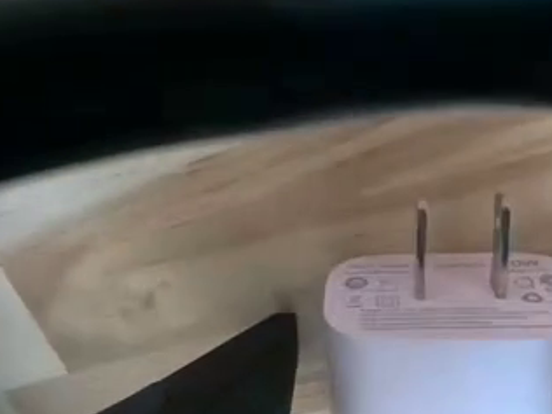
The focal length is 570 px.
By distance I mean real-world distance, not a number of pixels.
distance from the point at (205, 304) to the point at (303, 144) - 3.8 centimeters
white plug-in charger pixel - (462, 390)
